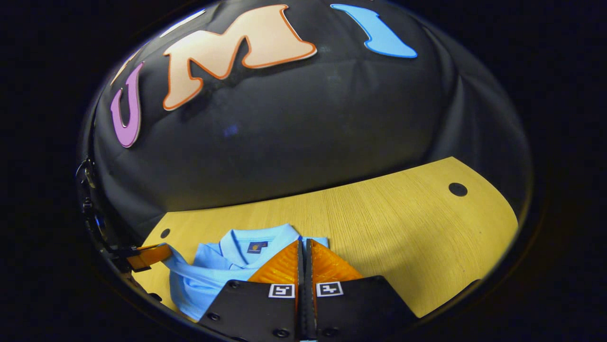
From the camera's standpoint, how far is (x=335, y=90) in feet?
0.799

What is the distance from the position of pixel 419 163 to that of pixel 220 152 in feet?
1.748

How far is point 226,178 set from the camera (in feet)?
1.067

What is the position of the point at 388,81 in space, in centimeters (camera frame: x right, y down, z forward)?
(18.4, -22.9, 23.3)

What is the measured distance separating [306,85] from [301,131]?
4.08 inches

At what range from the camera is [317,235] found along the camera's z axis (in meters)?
0.245

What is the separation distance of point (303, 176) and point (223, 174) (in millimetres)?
187

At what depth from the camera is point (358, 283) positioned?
0.060 meters

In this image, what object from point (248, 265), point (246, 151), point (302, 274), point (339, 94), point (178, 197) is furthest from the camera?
point (178, 197)

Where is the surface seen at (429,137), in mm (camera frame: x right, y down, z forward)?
(363, -123, 316)

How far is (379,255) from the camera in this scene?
0.576ft

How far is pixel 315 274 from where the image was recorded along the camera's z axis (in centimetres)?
8.1

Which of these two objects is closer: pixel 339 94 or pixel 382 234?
pixel 382 234

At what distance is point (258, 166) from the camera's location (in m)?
0.315

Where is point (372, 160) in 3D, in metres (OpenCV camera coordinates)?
(0.161, -0.039, 0.334)

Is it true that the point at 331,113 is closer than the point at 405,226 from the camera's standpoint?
No

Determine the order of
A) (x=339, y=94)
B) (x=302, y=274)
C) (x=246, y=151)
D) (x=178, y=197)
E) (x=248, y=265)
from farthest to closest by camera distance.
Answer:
1. (x=178, y=197)
2. (x=246, y=151)
3. (x=339, y=94)
4. (x=248, y=265)
5. (x=302, y=274)

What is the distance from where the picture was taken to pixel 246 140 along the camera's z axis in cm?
28.2

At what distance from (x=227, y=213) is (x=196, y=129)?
0.247 m

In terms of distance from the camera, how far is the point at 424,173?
302 mm

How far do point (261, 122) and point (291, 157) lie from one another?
103mm

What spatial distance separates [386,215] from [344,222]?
0.080 meters

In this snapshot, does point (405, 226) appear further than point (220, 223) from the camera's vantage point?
No
